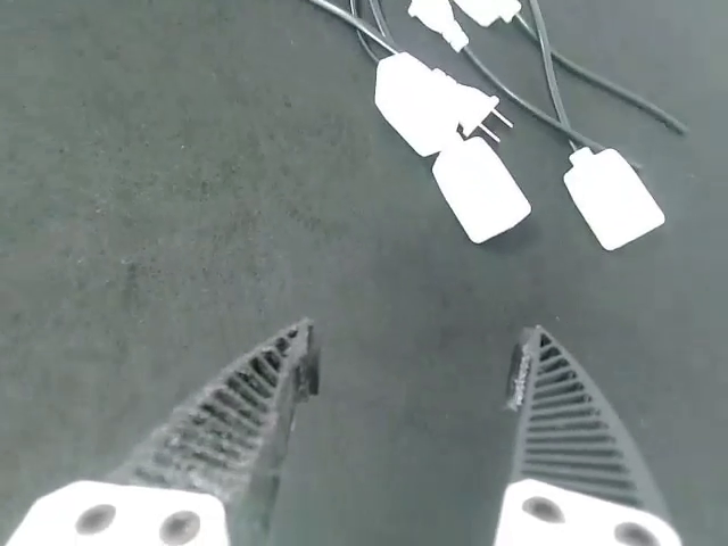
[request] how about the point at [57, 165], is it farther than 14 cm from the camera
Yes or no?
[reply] yes
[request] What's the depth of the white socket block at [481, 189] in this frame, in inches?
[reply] Approximately 10.6 in.
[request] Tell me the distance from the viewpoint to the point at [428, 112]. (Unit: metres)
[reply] About 0.273 m.
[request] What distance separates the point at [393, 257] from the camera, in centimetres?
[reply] It's about 26.2 cm away.
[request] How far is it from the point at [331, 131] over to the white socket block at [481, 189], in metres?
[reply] approx 0.084 m
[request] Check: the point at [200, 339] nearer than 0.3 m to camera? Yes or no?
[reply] yes
